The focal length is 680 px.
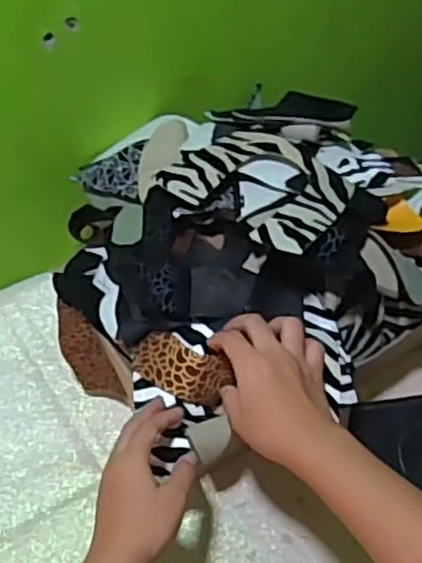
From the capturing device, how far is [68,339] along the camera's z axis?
2.157 feet

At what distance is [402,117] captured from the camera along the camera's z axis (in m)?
1.056

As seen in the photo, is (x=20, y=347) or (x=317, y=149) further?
(x=20, y=347)

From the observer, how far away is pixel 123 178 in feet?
2.232

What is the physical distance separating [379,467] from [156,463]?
0.638 feet

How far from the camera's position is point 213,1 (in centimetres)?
71.3

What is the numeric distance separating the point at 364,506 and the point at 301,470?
0.180 feet

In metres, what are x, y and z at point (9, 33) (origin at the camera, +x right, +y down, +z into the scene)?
(-0.176, -0.214, 0.622)

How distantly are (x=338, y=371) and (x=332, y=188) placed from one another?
6.10 inches

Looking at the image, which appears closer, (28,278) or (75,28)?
(75,28)

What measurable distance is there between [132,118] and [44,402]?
0.319 m

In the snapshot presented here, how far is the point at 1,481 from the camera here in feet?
2.135

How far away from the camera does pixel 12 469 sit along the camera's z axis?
2.163ft

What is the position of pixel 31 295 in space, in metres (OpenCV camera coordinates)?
(-0.202, 0.018, 0.778)

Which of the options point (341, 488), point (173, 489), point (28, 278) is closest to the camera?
point (341, 488)

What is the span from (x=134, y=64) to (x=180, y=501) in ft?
1.453

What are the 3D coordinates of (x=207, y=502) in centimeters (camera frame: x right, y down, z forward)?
(-0.4, 21.2, 63.5)

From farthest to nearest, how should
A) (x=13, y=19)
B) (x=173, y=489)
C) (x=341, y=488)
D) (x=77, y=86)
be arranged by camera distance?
(x=77, y=86) > (x=13, y=19) > (x=173, y=489) > (x=341, y=488)

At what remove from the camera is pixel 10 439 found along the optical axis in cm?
68.0

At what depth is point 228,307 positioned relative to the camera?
0.584 m

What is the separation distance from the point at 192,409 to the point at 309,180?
8.72 inches

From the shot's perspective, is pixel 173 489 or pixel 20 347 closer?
pixel 173 489

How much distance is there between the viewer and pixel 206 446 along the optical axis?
55.7 centimetres
